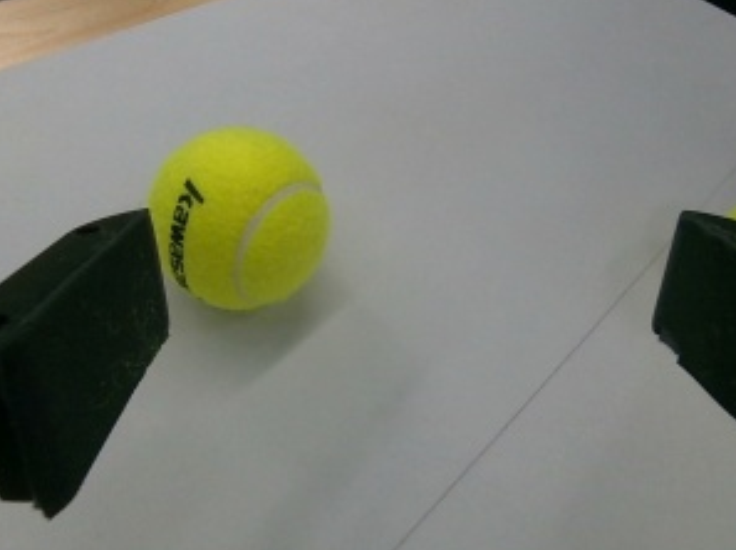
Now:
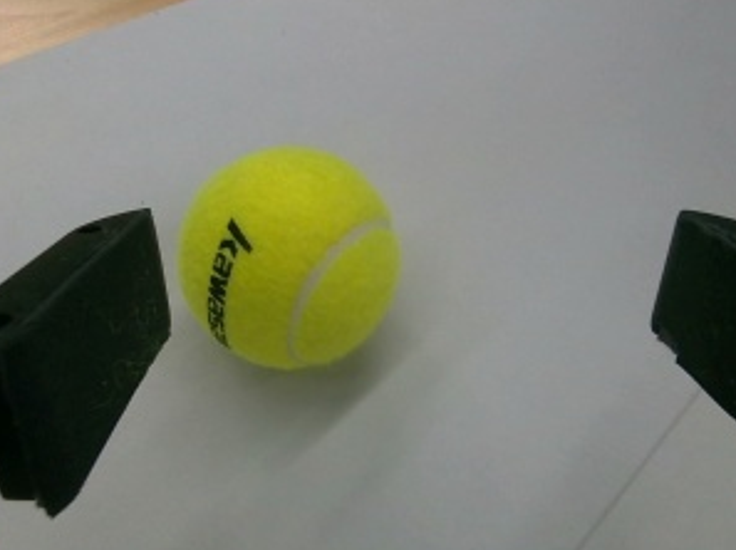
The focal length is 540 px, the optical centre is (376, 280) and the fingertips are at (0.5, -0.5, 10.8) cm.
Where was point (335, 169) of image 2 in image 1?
[273, 142]
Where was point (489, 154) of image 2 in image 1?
[421, 144]
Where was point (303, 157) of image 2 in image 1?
[247, 132]
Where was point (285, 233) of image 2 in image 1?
[230, 188]
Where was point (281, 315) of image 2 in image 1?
[228, 254]
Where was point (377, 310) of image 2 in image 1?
[310, 255]
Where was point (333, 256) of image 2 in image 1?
[269, 207]
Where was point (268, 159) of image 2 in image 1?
[218, 134]
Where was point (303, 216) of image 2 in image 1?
[245, 175]
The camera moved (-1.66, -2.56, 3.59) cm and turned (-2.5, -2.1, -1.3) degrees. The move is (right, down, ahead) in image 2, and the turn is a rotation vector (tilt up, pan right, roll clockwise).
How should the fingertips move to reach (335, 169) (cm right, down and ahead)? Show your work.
Match in image 1: (273, 142)
Lens distortion: small
With the camera's turn undone = (273, 142) rotated by (2.5, 2.1, 1.3) degrees = (296, 115)
Parallax in y = 115 - 169 = -54 px
Pixels from centre = 115 - 280 = -165 px
Depth = (focal length × move down - pixels from centre × move ahead) / parallax = (540 × (-2.56) - (-165) × 3.59) / (-54) = (-1382.4 - (-592.35)) / (-54) = -790.05 / (-54) = 14.6 cm
Right of the camera = (x - centre x) × depth / focal length = (335 - 376) × 14.6 / 540 = -1.1 cm
Down from the camera = (y - centre y) × depth / focal length = (169 - 280) × 14.6 / 540 = -3.0 cm
Offset = (right, down, depth) - fingertips = (-1.1, -3.0, 14.6) - (0.5, -0.5, 10.8) = (-1.6, -2.5, 3.8) cm
Between the fingers? no
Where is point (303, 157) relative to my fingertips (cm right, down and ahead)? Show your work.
Match in image 1: (247, 132)
Lens distortion: small
With the camera's turn undone = (247, 132) rotated by (2.5, 2.1, 1.3) degrees = (270, 105)
Parallax in y = 105 - 157 = -52 px
Pixels from centre = 105 - 280 = -175 px
Depth = (focal length × move down - pixels from centre × move ahead) / parallax = (540 × (-2.56) - (-175) × 3.59) / (-52) = (-1382.4 - (-628.25)) / (-52) = -754.15 / (-52) = 14.5 cm
Right of the camera = (x - centre x) × depth / focal length = (303 - 376) × 14.5 / 540 = -2.0 cm
Down from the camera = (y - centre y) × depth / focal length = (157 - 280) × 14.5 / 540 = -3.3 cm
Offset = (right, down, depth) - fingertips = (-2.0, -3.3, 14.5) - (0.5, -0.5, 10.8) = (-2.5, -2.8, 3.7) cm
Between the fingers? no
